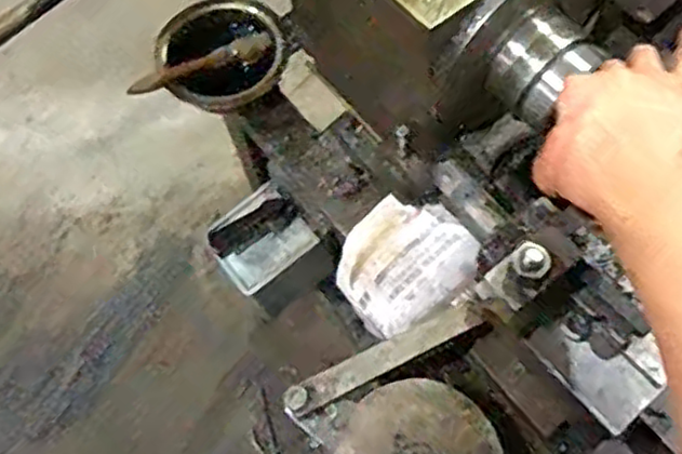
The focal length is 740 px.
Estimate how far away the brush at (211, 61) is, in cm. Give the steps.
Edge pixels: (129, 87), (273, 46)
Actual span across the line of sight ≈ 14.9 cm
Apparent span = sqrt((273 - 129)^2 + (87 - 46)^2) = 150 px
Distance from the camera = focal length * actual span / apparent span = 740 * 14.9 / 150 = 73.5 cm
